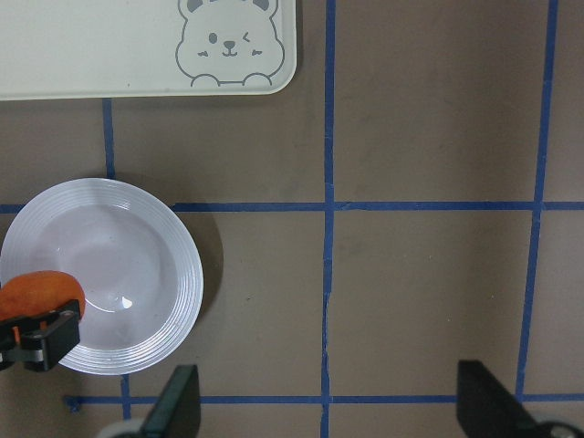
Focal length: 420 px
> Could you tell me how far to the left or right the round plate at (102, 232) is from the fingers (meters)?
Left 0.23 meters
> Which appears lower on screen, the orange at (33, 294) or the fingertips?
The fingertips
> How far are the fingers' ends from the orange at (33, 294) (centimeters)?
34 centimeters
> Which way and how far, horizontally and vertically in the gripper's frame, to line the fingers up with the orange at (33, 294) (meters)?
Left 0.25 meters, then down 0.03 meters
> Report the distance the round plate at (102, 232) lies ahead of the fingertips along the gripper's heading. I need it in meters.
0.32 meters
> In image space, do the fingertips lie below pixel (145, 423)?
No
